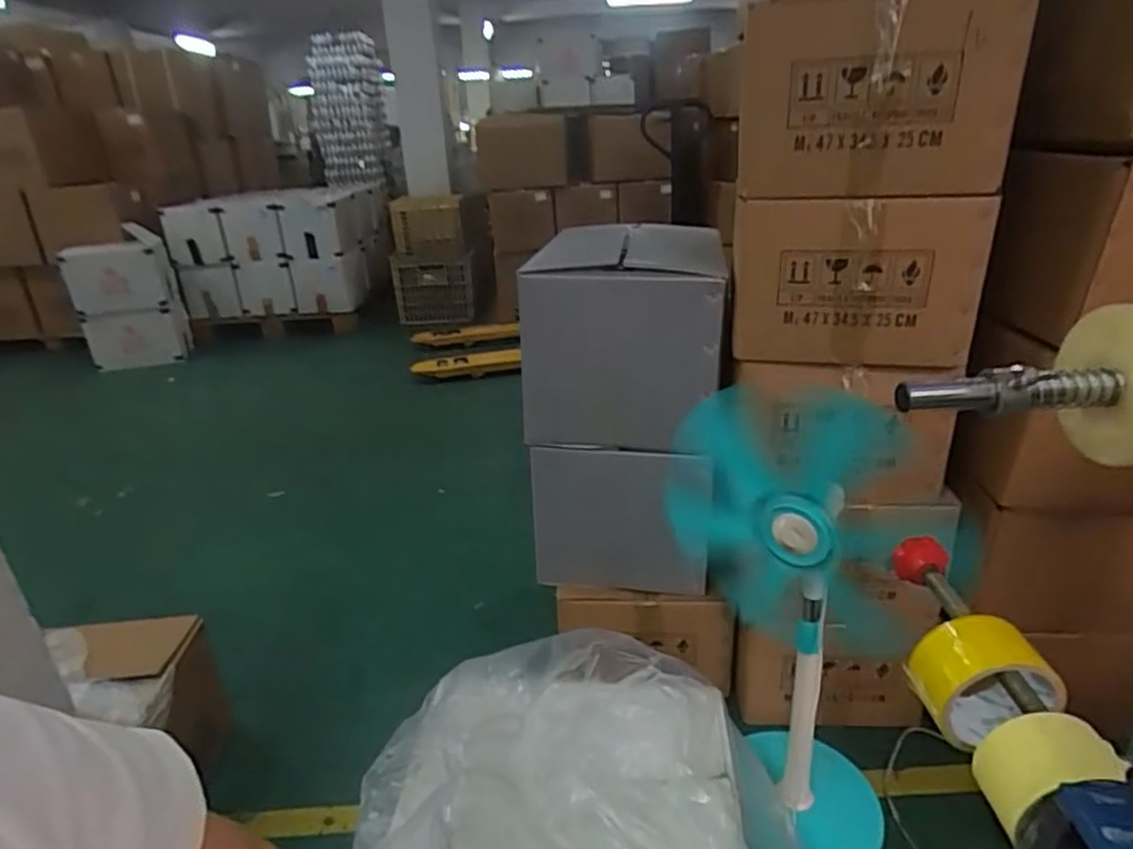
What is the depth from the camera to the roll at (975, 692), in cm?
51.2
